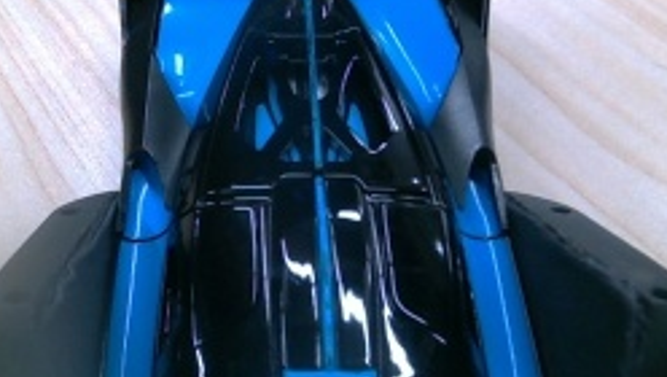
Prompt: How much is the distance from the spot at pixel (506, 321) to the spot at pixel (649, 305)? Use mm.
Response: Around 18 mm

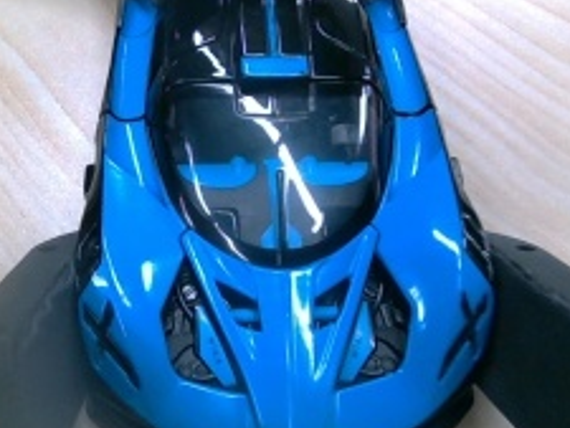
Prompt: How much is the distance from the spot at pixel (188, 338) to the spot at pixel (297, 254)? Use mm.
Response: Around 19 mm

